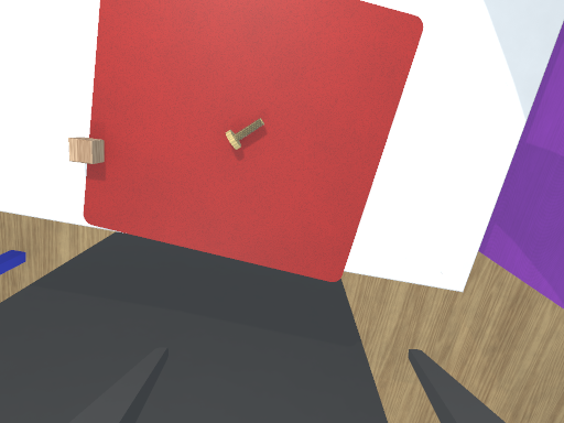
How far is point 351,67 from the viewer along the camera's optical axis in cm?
37.4

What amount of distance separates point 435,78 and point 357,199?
0.17 m

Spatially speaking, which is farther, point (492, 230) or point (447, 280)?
point (492, 230)

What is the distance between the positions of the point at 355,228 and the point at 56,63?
425mm

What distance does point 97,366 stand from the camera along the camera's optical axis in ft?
2.08

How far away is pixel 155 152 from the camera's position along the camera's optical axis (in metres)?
0.41

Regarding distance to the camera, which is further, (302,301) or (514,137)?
(302,301)

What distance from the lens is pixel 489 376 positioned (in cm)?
154.8

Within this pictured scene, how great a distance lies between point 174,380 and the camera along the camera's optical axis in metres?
0.63

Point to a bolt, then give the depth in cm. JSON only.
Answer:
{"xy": [242, 133], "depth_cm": 38.3}

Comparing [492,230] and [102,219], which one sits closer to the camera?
[102,219]

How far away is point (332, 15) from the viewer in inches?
14.18

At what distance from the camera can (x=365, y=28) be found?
36.2 centimetres

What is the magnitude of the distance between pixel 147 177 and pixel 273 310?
633 millimetres

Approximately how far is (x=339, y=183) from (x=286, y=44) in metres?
0.18

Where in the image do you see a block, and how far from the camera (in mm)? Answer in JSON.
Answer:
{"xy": [86, 150], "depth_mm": 380}

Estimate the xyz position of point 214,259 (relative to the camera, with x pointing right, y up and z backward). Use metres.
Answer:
(-0.252, -0.178, -1.179)

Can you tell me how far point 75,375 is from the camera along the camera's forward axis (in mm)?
606

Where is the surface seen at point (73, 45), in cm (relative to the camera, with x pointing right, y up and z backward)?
(-24.9, 19.8, -37.7)
